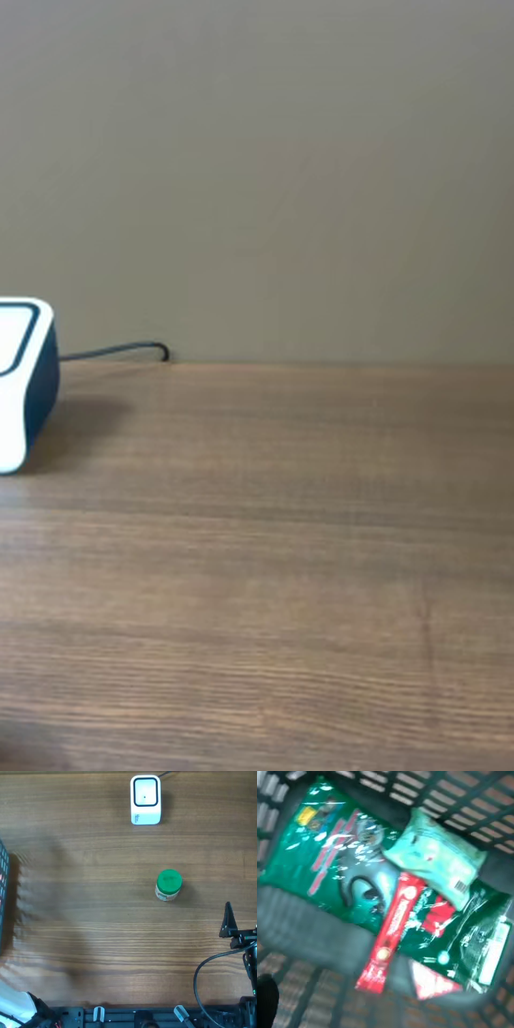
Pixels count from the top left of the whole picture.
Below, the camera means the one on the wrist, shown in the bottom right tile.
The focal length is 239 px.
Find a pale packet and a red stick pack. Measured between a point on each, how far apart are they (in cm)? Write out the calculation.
Pale packet: at (433, 848), depth ≈ 28.5 cm
Red stick pack: at (393, 928), depth ≈ 29.8 cm
Difference across the image ≈ 10.9 cm
Depth difference = 29.8 - 28.5 = 1.3 cm
Straight-line distance = √(difference across the image² + depth difference²) = √(10.9² + 1.3²) = 11.0 cm
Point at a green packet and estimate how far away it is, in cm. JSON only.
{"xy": [323, 852], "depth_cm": 27.9}
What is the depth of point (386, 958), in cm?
29.3
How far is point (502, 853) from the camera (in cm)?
31.1
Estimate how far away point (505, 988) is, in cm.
32.6
